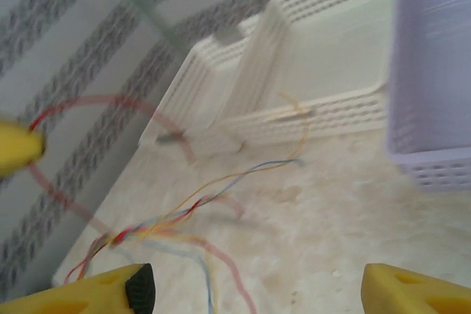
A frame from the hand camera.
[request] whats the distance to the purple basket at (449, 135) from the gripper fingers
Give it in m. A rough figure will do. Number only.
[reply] 0.33
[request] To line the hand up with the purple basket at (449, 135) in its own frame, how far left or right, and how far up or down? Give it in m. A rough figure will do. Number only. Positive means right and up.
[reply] 0.21, -0.05
